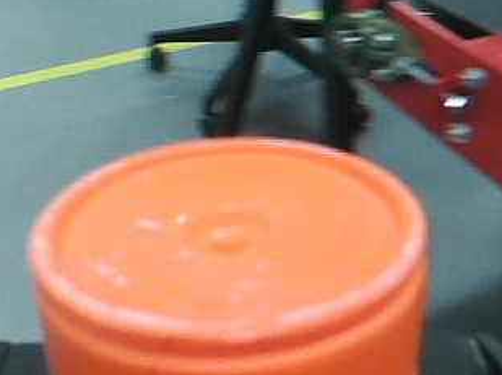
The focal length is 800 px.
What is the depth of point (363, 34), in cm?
79.1
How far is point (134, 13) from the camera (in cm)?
252.6
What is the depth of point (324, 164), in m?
0.099
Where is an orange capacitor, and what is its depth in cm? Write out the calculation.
Location: (233, 284)
Endpoints: (47, 363), (416, 363)
Span in the image = 416 - 47 = 369 px
Physical span ≈ 3.9 cm
Distance from the camera = focal length · physical span / span in the image = 800 · 3.9 / 369 = 8.5 cm
